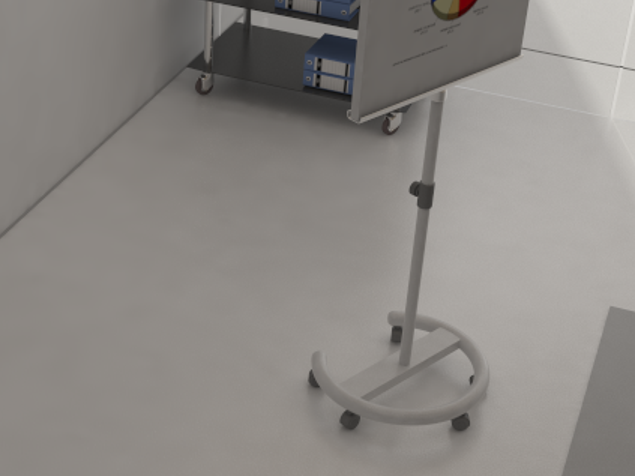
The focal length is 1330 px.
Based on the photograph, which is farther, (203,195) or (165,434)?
(203,195)

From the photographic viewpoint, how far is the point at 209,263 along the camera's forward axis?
4660mm

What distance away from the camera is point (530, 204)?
5171 mm

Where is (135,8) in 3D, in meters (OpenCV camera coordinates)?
(-0.73, -0.93, 5.39)

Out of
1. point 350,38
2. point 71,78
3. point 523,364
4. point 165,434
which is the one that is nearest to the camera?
point 165,434

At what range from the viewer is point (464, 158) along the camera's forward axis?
5.47 meters

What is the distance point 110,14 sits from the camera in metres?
5.18

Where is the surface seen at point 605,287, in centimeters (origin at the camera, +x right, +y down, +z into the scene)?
(102, 18, 470)

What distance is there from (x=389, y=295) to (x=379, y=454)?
2.75 feet

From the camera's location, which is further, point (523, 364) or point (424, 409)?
point (523, 364)

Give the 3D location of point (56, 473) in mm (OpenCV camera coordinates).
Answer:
(-726, 655, 3689)

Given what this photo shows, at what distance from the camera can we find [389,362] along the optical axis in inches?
160

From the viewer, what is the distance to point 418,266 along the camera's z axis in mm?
3859

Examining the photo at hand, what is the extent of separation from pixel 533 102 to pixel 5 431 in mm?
3067

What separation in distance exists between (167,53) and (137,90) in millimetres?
305

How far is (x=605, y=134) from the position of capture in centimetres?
575

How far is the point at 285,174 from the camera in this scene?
5243mm

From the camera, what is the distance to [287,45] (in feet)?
19.6

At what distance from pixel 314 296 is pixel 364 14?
1503mm

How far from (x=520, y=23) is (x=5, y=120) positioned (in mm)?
1861

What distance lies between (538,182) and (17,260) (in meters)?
2.08

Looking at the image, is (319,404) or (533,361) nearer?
(319,404)

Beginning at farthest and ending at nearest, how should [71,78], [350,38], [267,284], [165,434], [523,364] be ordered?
[350,38], [71,78], [267,284], [523,364], [165,434]
